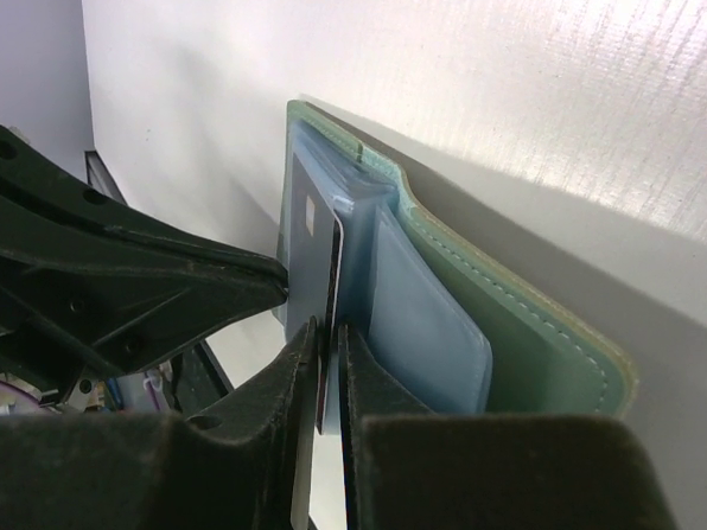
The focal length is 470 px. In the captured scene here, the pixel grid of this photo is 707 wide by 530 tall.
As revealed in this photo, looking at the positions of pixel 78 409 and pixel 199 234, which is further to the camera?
pixel 199 234

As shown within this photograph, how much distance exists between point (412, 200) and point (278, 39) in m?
0.114

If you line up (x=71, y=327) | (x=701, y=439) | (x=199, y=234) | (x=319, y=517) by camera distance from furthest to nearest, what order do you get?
(x=199, y=234), (x=319, y=517), (x=71, y=327), (x=701, y=439)

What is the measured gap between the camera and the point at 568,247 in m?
0.105

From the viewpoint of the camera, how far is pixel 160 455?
0.037 m

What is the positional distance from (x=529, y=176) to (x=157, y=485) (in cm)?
10.1

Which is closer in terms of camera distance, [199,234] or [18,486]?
[18,486]

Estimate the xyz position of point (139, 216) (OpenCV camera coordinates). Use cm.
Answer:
(-8.4, -1.9, 18.2)

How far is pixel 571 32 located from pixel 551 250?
0.153 feet

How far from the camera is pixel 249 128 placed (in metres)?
0.224

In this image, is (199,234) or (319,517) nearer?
(319,517)

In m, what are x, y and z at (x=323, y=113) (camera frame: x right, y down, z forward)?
(-0.011, -0.056, 0.173)

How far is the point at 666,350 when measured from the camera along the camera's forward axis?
9.2 cm

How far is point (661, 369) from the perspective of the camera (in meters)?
0.094

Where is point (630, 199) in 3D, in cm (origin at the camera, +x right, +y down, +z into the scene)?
(5.6, -1.3, 9.3)

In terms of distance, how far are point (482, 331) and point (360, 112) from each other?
0.088 metres

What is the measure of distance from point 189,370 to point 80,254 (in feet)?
0.839

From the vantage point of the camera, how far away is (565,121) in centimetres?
10.2

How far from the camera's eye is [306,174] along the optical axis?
0.488 feet

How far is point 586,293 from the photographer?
10.3 centimetres

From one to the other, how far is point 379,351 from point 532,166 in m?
0.063

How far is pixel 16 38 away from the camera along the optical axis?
0.527 m

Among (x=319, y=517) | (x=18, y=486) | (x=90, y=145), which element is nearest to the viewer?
(x=18, y=486)
